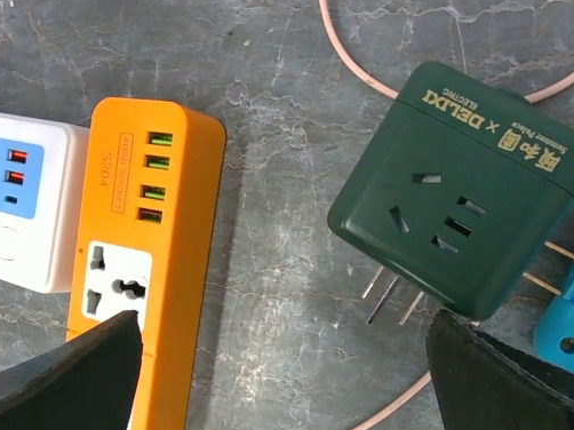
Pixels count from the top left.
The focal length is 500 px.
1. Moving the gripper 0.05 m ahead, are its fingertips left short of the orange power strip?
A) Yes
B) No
A
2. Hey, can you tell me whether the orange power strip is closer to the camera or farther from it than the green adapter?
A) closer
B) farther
B
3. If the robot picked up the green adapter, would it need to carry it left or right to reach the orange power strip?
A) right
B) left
B
